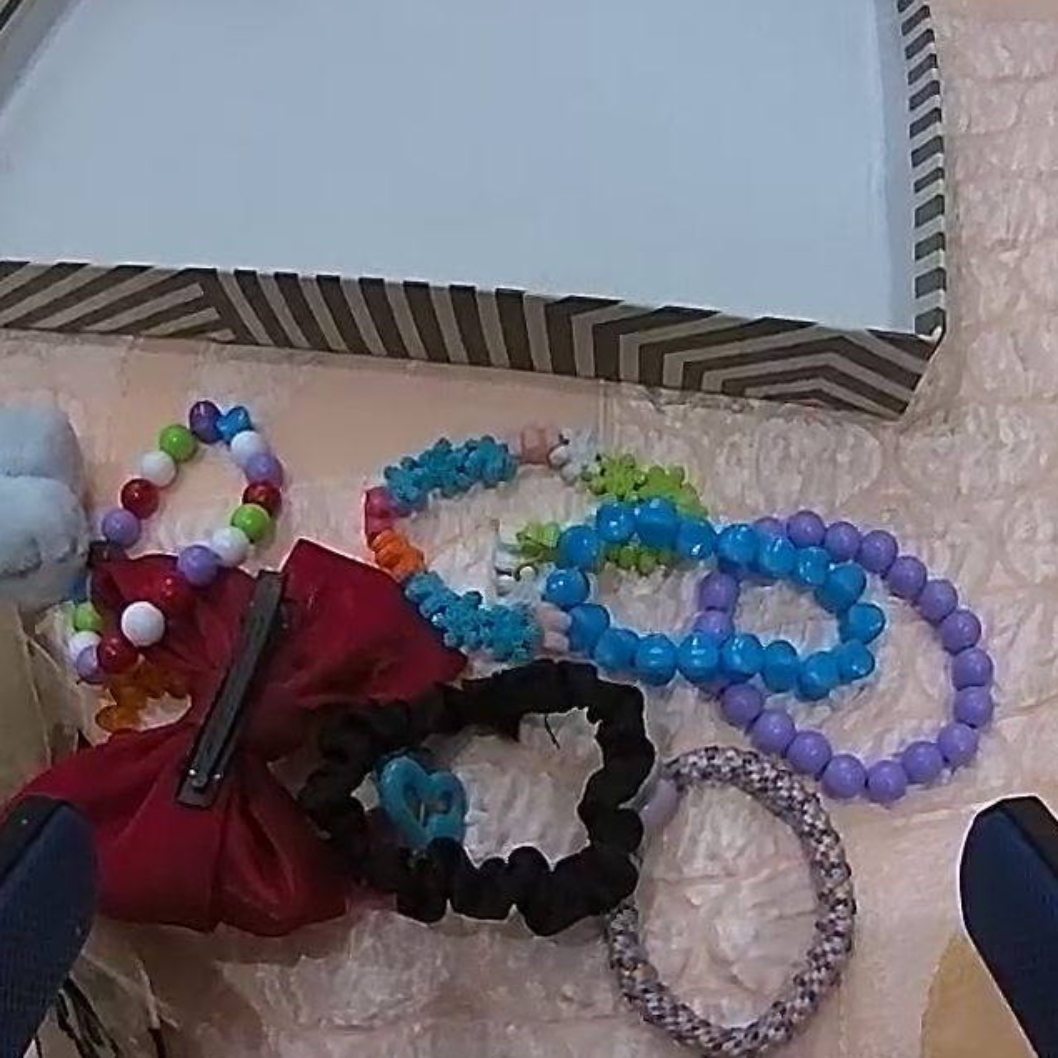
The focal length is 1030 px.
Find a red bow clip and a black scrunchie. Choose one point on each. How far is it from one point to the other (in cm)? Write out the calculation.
Red bow clip: at (204, 840), depth ≈ 17.6 cm
Black scrunchie: at (555, 892), depth ≈ 18.6 cm
Offset in the image plane ≈ 6.6 cm
Depth offset = 18.6 − 17.6 = 1.0 cm
Total distance = √(offset in the image plane² + depth offset²) = √(6.6² + 1.0²) = 6.7 cm
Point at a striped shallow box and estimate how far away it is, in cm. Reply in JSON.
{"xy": [500, 329], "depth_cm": 24.3}
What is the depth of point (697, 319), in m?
0.223
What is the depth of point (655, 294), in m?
0.265
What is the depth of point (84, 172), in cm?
31.2
